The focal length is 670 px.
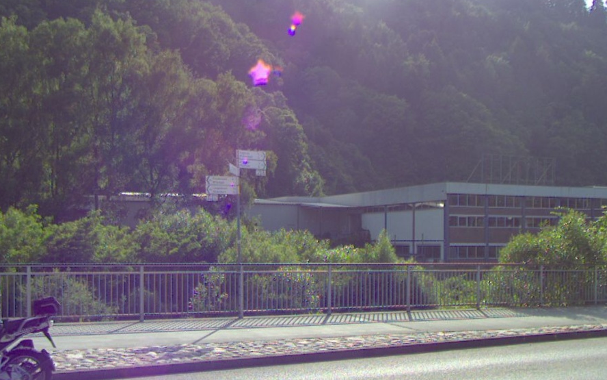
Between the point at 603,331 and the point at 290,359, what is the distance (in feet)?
28.0

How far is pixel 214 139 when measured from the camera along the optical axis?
79704mm

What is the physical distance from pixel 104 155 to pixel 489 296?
5724 cm

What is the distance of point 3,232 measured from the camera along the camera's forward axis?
126ft

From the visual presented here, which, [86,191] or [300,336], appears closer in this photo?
[300,336]

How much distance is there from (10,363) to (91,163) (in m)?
67.6

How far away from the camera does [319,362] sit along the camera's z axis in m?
10.2

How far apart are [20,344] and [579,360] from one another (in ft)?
28.1

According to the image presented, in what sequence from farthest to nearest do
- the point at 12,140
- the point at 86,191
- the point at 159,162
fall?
the point at 159,162 → the point at 86,191 → the point at 12,140

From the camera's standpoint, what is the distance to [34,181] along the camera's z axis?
215 ft

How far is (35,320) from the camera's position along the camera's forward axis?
7002 mm

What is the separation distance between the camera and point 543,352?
39.0ft

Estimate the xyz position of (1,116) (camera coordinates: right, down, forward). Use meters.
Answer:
(-30.95, -7.32, 66.21)

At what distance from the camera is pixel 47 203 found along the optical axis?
67.6 m

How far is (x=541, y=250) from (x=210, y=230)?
28.5 meters

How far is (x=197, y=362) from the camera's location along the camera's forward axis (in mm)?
9641

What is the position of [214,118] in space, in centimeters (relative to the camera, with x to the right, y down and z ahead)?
(-1041, -798, 7806)

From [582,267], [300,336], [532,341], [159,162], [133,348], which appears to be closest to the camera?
[133,348]

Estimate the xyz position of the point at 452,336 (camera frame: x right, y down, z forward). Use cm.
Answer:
(275, 266, 1302)

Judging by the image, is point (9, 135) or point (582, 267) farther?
point (9, 135)

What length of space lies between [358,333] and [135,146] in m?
65.1

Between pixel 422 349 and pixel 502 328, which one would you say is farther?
pixel 502 328

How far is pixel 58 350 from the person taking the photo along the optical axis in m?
7.11
